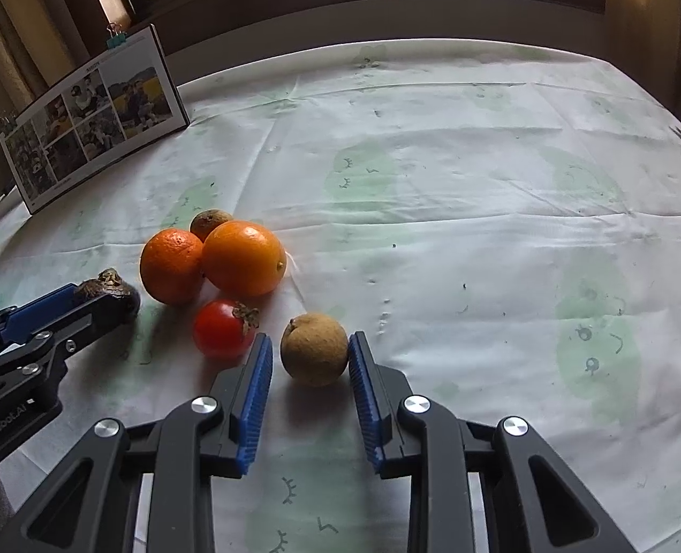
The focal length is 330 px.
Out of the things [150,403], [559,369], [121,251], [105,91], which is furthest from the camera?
[105,91]

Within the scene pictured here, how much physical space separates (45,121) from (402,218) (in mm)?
463

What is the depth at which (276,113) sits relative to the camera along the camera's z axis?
0.287 m

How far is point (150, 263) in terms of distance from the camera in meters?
0.145

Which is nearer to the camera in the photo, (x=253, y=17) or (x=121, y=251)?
(x=121, y=251)

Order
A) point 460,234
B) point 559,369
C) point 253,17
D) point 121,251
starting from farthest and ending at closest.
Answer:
point 253,17, point 121,251, point 460,234, point 559,369

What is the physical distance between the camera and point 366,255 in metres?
0.163

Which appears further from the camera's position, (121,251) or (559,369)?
(121,251)

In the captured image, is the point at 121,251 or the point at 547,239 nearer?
the point at 547,239

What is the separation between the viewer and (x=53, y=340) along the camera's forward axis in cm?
9.3

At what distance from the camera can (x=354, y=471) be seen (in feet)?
0.342

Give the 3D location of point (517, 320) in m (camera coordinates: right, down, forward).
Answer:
(0.076, 0.020, 0.126)

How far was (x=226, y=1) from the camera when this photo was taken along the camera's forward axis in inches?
18.99

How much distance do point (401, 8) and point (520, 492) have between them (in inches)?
28.09

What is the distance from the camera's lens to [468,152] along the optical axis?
0.199m

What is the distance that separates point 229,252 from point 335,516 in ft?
0.391

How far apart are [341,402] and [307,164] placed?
16.4 centimetres

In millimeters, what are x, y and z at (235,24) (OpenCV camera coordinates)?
(-213, -541, 528)

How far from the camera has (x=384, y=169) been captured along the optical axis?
203 mm

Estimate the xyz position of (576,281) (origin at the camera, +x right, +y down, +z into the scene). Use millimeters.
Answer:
(114, 4, 129)

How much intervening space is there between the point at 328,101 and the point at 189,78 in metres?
0.563

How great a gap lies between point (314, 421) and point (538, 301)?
108 mm

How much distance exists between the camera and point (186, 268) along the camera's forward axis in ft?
0.484
